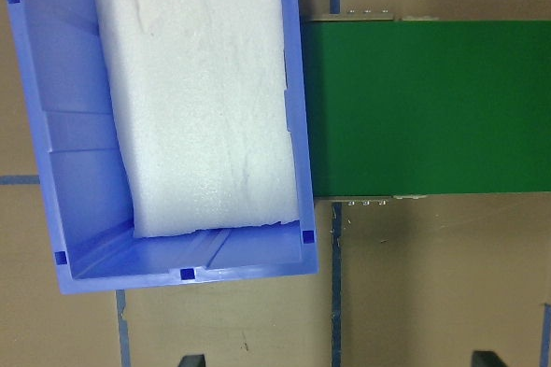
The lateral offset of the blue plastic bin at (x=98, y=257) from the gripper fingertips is 18.6 centimeters left.
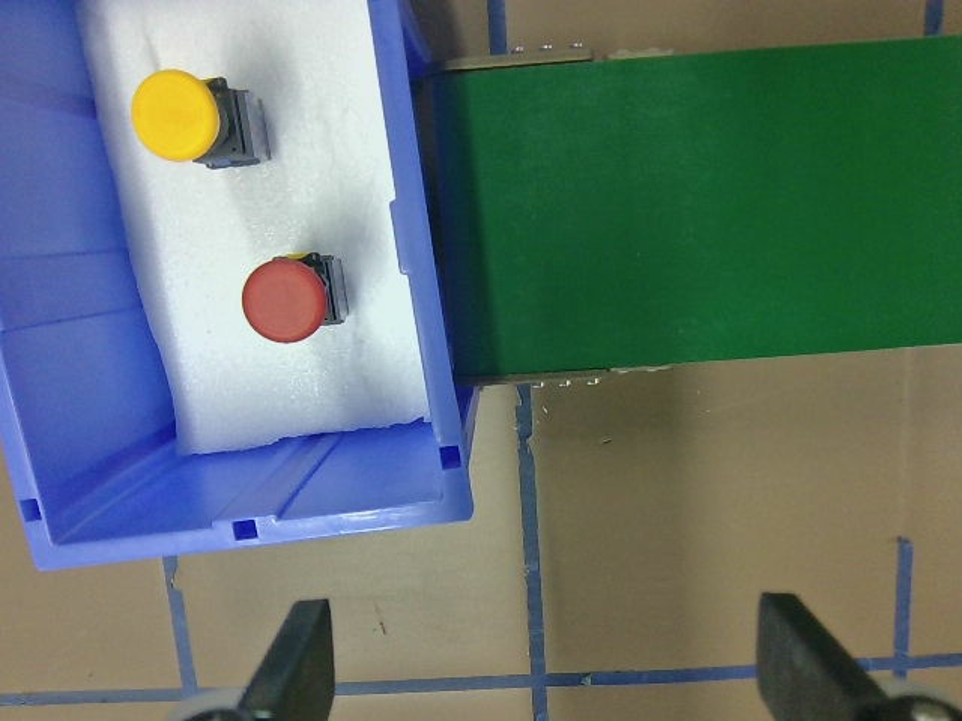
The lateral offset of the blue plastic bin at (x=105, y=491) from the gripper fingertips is 20.3 centimeters left.
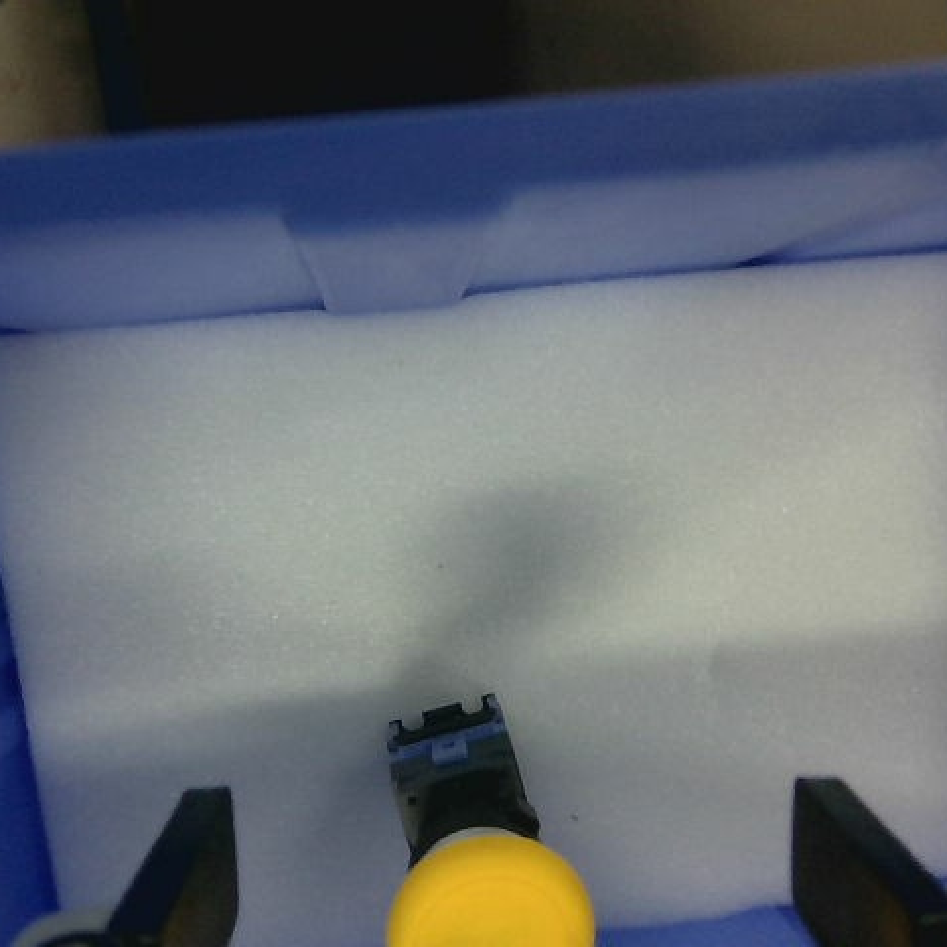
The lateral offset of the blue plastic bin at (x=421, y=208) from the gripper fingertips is 1.4 centimeters left.
